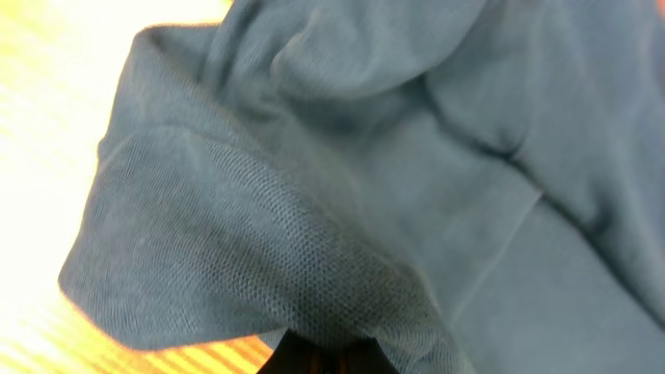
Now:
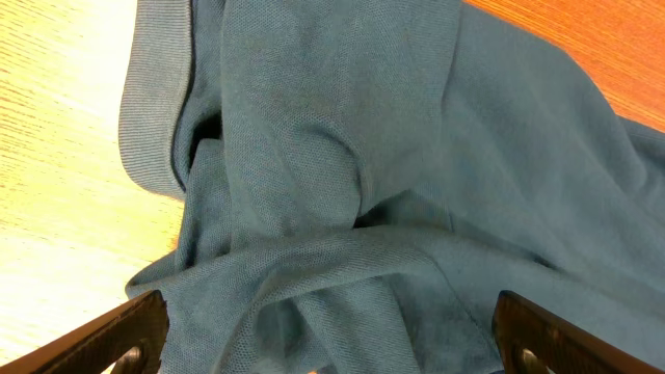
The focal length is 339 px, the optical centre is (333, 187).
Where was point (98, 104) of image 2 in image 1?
out of view
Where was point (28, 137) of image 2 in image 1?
out of view
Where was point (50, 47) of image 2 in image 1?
out of view
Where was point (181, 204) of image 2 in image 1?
[229, 4]
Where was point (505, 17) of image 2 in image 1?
out of view
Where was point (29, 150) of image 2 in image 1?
out of view
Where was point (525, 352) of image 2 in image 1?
on the gripper
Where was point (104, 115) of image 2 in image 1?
out of view
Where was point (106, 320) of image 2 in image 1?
on the gripper
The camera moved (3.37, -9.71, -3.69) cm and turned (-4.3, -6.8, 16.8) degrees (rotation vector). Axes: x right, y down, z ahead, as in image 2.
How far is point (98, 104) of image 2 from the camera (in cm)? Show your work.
Match in image 1: out of view, so can't triangulate
Depth ≈ 19.1 cm
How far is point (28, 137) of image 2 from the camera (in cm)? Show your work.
Match in image 1: out of view, so can't triangulate
Depth ≈ 18.8 cm
